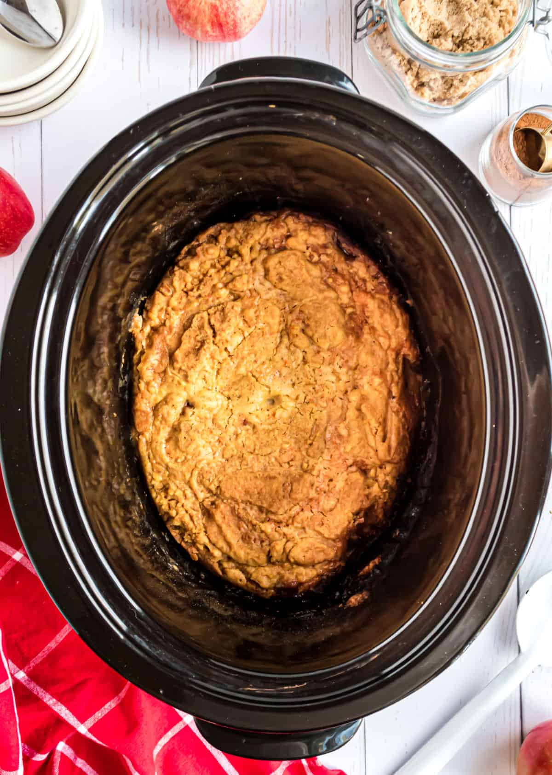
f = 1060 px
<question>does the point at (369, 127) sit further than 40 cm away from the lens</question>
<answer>yep</answer>
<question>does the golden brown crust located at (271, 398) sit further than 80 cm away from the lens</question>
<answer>nope</answer>
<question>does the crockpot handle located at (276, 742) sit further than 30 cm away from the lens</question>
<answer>yep</answer>
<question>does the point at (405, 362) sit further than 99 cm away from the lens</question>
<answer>nope</answer>
